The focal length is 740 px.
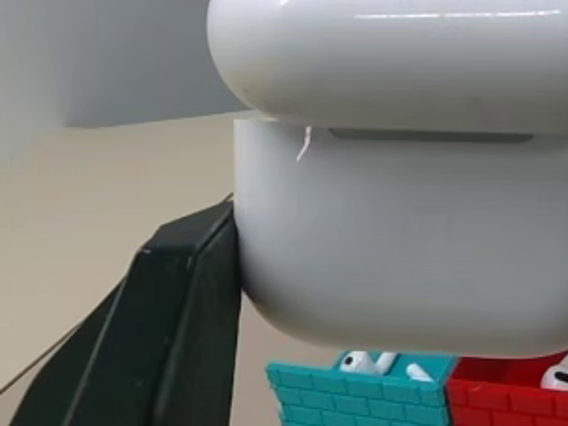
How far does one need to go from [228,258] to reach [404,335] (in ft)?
0.077

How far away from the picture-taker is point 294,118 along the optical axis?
0.268 ft

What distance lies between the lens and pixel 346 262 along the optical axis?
8.8cm

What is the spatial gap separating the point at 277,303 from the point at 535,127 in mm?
38

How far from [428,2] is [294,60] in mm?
15

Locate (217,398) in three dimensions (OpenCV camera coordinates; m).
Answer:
(-0.007, 0.020, 0.082)

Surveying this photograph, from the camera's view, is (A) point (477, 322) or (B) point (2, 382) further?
(B) point (2, 382)

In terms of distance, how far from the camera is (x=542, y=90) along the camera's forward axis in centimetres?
7.2

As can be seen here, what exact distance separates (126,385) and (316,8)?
0.131ft

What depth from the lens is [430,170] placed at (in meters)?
0.084

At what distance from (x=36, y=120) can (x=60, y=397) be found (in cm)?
89.6

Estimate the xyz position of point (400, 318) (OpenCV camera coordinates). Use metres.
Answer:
(0.014, 0.013, 0.088)

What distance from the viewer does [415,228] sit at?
3.36 inches

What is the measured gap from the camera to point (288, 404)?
0.897 feet

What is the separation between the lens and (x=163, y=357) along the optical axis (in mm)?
66

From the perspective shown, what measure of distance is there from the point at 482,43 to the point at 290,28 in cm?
1.9

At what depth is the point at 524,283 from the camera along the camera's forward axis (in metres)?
0.084

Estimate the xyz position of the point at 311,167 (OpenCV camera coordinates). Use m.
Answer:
(0.003, -0.005, 0.086)

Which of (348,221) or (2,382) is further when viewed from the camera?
(2,382)

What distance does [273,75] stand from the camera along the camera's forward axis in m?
0.076
